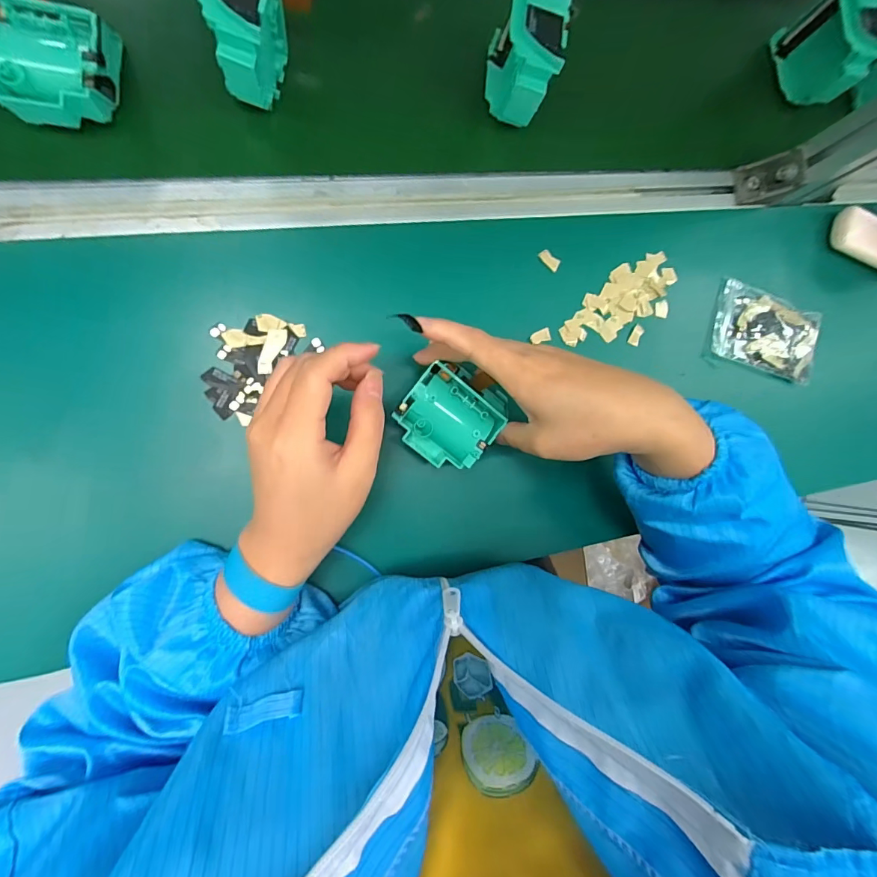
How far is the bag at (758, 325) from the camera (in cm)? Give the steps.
Edges: (714, 313), (816, 348)
True span: about 10.7 cm
Span in the image = sqrt((816 - 714)^2 + (348 - 313)^2) = 108 px
Focal length: about 440 px
Distance from the camera = focal length * true span / span in the image = 440 * 10.7 / 108 = 43.6 cm
